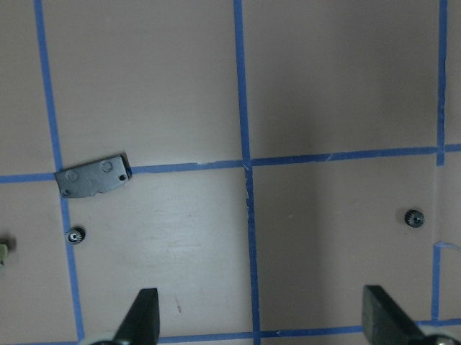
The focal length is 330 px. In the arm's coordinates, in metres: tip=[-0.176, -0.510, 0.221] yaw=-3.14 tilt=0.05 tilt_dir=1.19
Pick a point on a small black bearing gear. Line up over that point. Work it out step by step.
Small black bearing gear: pixel (413, 217)
Where the gripper would land: (246, 194)
Offset right in the picture ≈ 0.191 m
Offset up in the picture ≈ -0.027 m
Picture right, in the arm's axes = (cos(yaw), sin(yaw)) = (cos(-3.14), sin(-3.14)) = (-1.000, -0.002)
Picture up, in the arm's axes = (-sin(yaw), cos(yaw)) = (0.002, -1.000)
Move = offset right × picture right + offset up × picture up = 0.191 × (-1.000, -0.002) + (-0.027) × (0.002, -1.000) = (-0.191, 0.027) m
New position = tip + move = (-0.176, -0.510) + (-0.191, 0.027) = (-0.367, -0.483) m
Length of the move = √((-0.191)² + 0.027²) = 0.193 m
Lined up before the move (within 0.02 m)? 0.193 ≥ 0.02, so no
